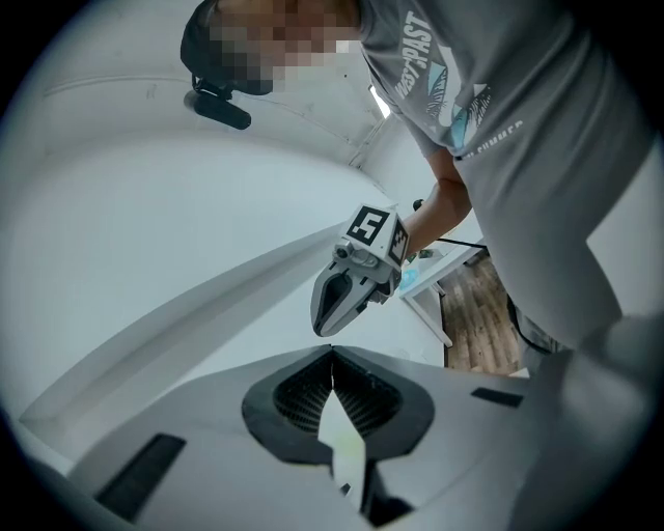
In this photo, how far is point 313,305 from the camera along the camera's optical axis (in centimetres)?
23.2

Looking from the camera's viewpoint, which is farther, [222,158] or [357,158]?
[357,158]

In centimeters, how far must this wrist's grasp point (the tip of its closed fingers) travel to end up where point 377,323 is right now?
85.6

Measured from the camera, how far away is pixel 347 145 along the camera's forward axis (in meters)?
2.90

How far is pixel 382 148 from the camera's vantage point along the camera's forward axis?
3439 mm

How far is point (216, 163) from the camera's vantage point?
0.72 m

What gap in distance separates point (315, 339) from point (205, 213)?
0.66 m

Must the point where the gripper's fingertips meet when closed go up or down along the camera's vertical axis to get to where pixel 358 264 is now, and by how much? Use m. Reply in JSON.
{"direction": "up", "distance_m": 0.054}

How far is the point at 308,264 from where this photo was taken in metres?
0.87

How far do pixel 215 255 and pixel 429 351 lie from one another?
1384mm

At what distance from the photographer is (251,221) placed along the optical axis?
595mm

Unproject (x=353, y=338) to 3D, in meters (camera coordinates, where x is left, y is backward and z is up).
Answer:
(-0.104, -0.718, -0.358)

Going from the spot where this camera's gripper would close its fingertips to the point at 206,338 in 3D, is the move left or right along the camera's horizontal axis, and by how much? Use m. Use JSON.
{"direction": "left", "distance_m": 0.412}

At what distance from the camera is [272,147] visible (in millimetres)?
1425

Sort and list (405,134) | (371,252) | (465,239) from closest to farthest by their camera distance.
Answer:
(371,252), (465,239), (405,134)

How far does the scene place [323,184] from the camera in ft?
4.62

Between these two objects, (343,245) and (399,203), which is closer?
(343,245)

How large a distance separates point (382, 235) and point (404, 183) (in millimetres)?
4319

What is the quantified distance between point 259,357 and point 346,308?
0.45m

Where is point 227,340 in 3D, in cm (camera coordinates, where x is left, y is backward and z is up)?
(34.8, -43.8, -25.2)

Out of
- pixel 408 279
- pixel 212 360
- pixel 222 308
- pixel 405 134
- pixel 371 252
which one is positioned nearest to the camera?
pixel 371 252

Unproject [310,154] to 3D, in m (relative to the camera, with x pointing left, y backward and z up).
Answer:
(0.332, -2.138, 1.745)

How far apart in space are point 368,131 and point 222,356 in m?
4.43

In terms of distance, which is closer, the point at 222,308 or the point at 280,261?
the point at 222,308

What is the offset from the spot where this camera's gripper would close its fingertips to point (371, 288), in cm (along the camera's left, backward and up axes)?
(-4.8, -10.5, 2.0)

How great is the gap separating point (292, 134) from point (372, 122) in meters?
2.23

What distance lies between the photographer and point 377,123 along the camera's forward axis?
9.424 feet
